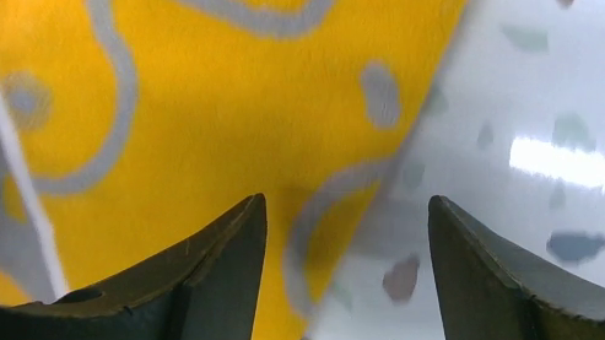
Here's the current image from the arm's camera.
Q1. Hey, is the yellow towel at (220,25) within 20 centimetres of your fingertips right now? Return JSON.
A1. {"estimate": true}

